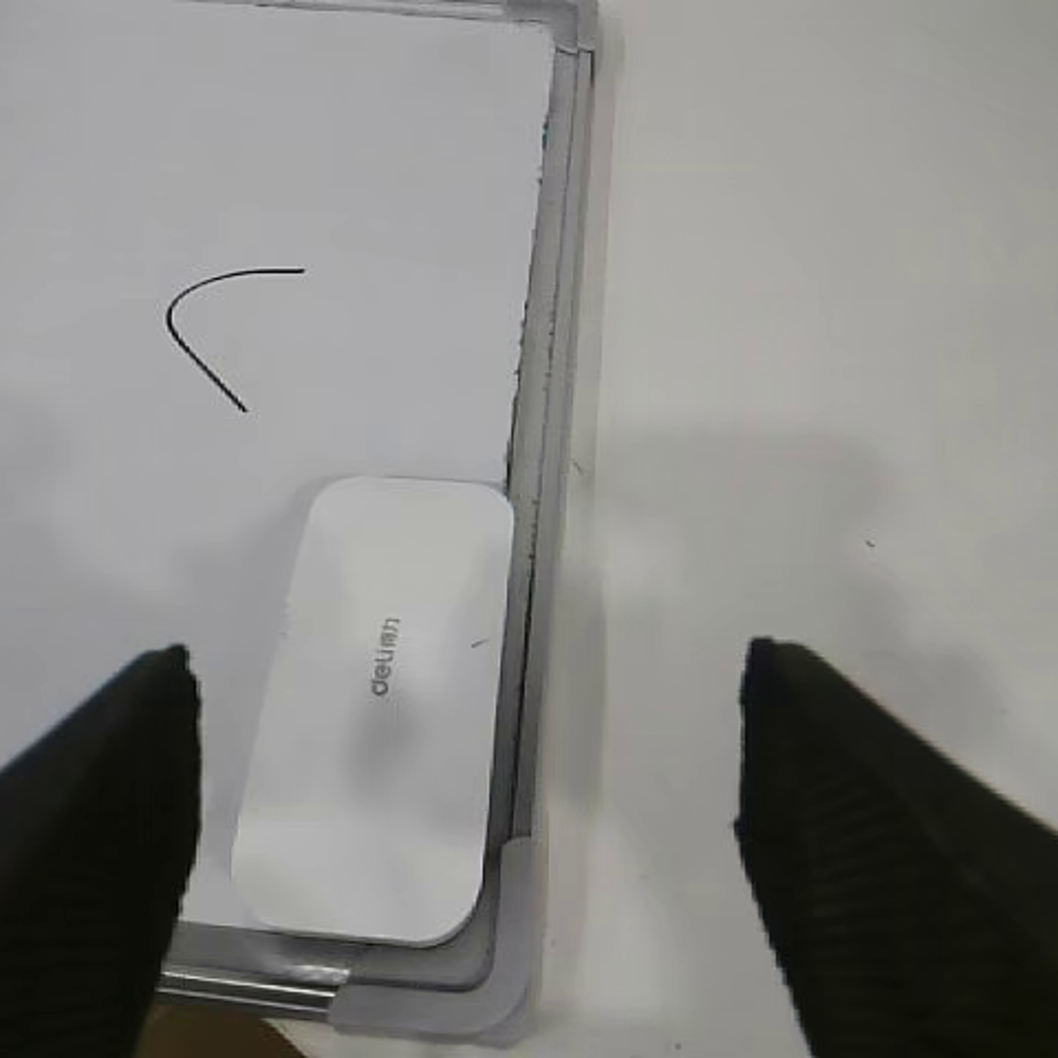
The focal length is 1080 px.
### Tell me how wide the white eraser is. No need to be exact. Tell me briefly.
About 2 in across.

### What's the depth of the white eraser in this frame? No need to be exact. Tell me briefly.
About 11 in from the camera.

### Let me know the length of the white eraser. No need to be exact. Tell me briefly.
Best guess, 5 in.

